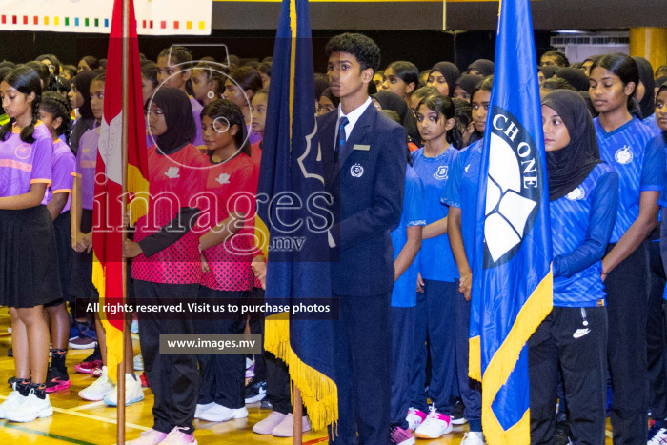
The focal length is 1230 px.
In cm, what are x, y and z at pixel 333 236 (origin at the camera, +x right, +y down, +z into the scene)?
(0, 6, 493)

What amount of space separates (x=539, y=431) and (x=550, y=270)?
2.08 ft

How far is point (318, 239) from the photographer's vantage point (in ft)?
16.2

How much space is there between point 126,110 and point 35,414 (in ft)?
5.85

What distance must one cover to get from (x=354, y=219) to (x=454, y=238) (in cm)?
89

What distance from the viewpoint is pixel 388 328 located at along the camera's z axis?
5.11 m

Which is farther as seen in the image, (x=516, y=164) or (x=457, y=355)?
(x=457, y=355)

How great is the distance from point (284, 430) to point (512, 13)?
264 cm

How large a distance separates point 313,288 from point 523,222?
0.91 meters

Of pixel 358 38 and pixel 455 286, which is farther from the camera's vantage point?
pixel 455 286

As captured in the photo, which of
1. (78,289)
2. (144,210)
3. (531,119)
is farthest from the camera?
(78,289)

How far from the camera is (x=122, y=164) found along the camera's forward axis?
222 inches

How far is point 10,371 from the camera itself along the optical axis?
7348mm

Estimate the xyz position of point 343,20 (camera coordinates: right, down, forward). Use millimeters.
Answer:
(155, -3269, 19959)

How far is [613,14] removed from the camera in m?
19.3

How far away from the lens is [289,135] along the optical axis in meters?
4.95

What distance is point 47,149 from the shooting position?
6.19 m

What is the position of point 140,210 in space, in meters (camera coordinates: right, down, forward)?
(-0.91, -0.06, 5.75)

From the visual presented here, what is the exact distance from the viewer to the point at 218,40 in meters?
20.5

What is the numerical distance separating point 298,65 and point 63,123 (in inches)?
89.7

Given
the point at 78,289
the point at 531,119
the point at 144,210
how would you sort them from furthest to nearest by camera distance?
the point at 78,289 > the point at 144,210 > the point at 531,119

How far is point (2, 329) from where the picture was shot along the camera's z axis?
8696mm

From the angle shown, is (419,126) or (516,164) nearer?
(516,164)
